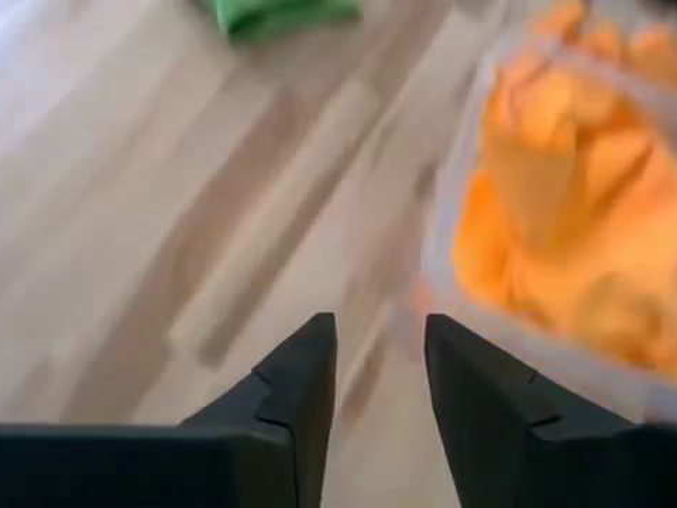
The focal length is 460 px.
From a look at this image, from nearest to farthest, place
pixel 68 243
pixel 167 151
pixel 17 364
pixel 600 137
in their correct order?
pixel 600 137 < pixel 17 364 < pixel 68 243 < pixel 167 151

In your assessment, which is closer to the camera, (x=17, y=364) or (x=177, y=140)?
(x=17, y=364)

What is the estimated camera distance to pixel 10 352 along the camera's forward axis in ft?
0.988

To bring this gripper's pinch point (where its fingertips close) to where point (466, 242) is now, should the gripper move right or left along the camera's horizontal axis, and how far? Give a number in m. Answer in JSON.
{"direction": "right", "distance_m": 0.062}

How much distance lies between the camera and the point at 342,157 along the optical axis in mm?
394

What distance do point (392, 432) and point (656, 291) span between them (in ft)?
0.640

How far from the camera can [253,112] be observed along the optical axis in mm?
391

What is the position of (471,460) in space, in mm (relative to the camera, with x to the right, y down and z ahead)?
(24, 36, 80)

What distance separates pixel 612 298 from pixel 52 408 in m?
0.342

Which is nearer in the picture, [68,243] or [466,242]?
[466,242]

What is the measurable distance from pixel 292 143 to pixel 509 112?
0.643ft

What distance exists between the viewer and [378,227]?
1.245 feet

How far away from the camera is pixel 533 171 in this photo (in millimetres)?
230

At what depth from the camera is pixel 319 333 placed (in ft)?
0.295

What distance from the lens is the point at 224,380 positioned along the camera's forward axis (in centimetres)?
32.1

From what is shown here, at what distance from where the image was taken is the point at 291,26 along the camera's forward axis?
426 millimetres

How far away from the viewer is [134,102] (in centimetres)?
37.3

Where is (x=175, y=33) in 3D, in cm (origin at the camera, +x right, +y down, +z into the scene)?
(-14.3, -19.3, 40.1)

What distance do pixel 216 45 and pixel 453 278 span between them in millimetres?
317

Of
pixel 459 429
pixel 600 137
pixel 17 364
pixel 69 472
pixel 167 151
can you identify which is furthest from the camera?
pixel 167 151

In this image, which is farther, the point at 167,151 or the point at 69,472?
the point at 167,151

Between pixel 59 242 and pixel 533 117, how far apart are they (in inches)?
12.74

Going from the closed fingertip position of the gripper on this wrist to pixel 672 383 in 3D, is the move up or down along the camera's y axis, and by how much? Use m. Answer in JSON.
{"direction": "down", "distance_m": 0.045}

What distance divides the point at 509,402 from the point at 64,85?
1.371 feet

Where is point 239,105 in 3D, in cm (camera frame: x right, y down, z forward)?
(-8.5, -12.7, 39.0)

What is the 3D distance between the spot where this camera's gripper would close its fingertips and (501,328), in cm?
12.4

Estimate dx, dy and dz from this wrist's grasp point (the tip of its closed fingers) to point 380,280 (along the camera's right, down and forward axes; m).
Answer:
(0.022, 0.001, 0.256)
